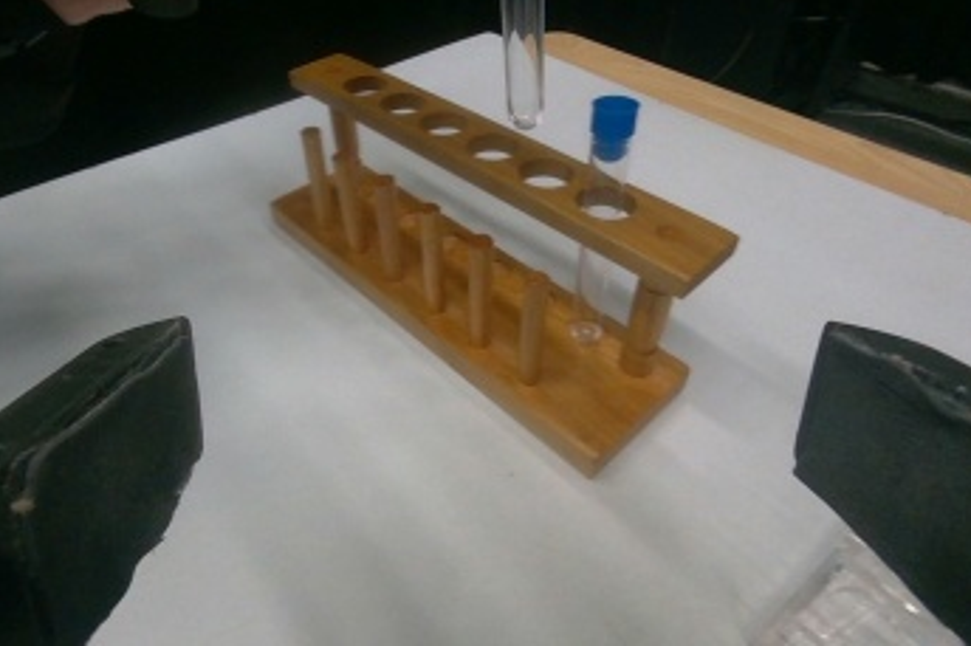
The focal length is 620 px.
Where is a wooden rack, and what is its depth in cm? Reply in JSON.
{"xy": [478, 303], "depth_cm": 25.8}
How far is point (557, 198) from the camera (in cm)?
23.6
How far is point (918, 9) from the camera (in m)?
1.70
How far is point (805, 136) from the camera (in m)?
0.47
